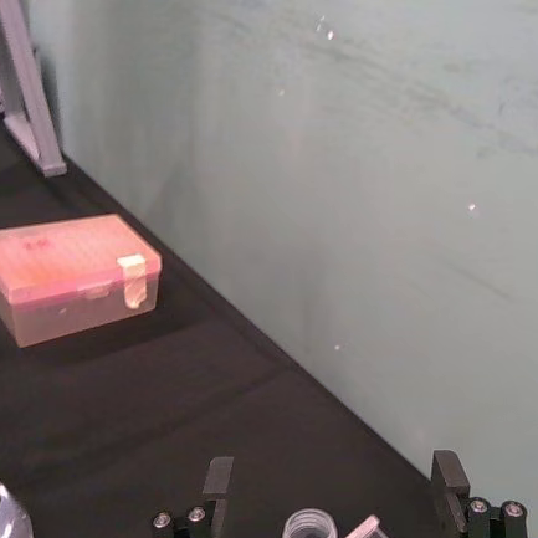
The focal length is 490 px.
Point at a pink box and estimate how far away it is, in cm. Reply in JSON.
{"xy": [61, 278], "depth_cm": 35.5}
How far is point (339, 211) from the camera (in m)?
0.83
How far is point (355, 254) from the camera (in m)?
0.82
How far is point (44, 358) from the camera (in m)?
0.36
